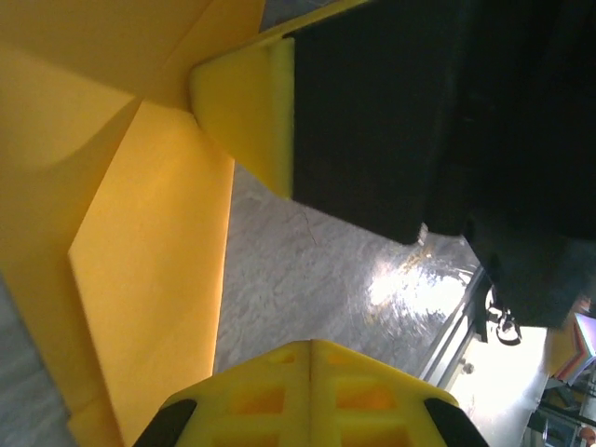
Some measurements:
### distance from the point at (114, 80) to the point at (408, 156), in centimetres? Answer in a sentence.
My estimate is 7.1 centimetres.

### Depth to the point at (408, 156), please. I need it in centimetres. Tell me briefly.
7.5 centimetres or so.

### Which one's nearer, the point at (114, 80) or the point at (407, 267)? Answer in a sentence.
The point at (114, 80) is nearer the lens.

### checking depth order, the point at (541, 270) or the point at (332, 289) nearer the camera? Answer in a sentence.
That would be the point at (541, 270).

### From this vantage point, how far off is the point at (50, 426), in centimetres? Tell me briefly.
Around 9.0 centimetres.

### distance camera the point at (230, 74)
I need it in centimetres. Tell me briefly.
8.1 centimetres, roughly.

